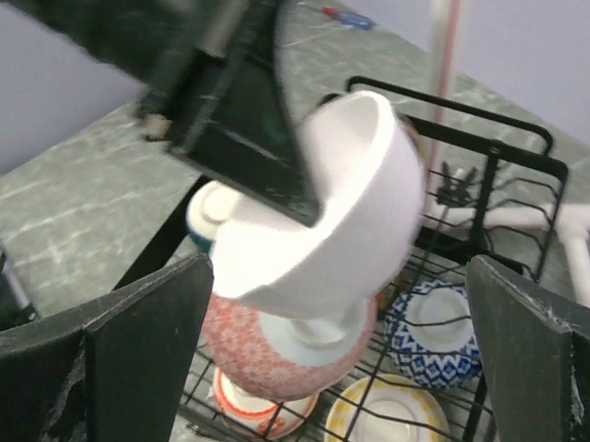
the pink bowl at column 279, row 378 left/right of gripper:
left
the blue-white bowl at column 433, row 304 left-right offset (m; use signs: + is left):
-0.084
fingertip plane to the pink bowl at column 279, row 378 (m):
0.006
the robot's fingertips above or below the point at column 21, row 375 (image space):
above
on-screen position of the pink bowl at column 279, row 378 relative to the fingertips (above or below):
below
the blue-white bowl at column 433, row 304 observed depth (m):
0.454
